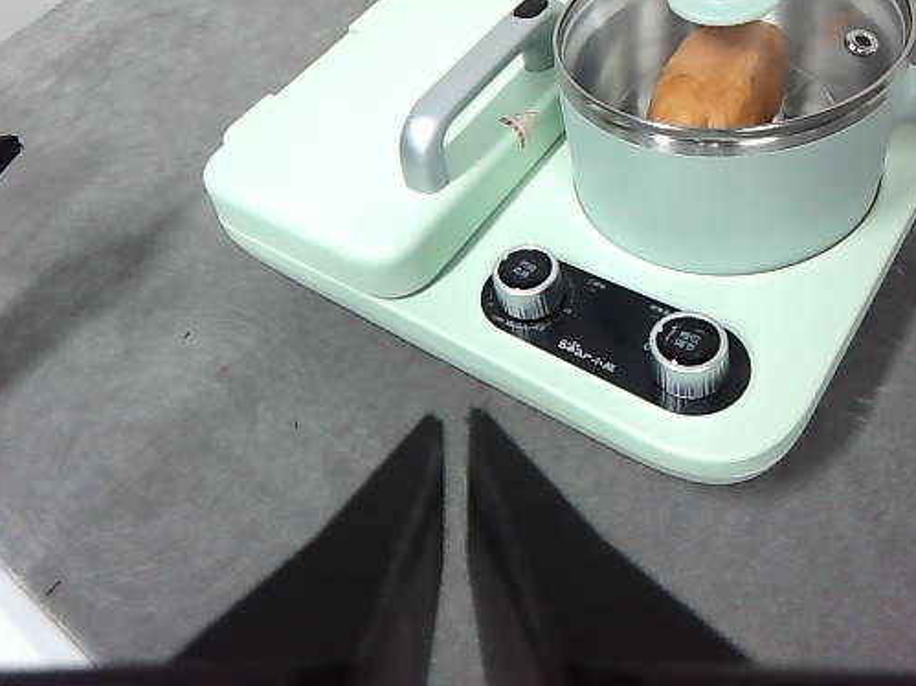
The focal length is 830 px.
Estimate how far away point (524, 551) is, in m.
0.082
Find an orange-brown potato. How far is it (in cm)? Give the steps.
Position in the image: (724, 79)
Opposite edges: (661, 74), (786, 74)
Apparent size = 786 - 661 = 125 px
Actual size ≈ 5.5 cm
Distance from the camera = focal length * actual size / apparent size = 830 * 5.5 / 125 = 36.5 cm
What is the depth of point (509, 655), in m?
0.089
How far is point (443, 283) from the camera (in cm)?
43.1
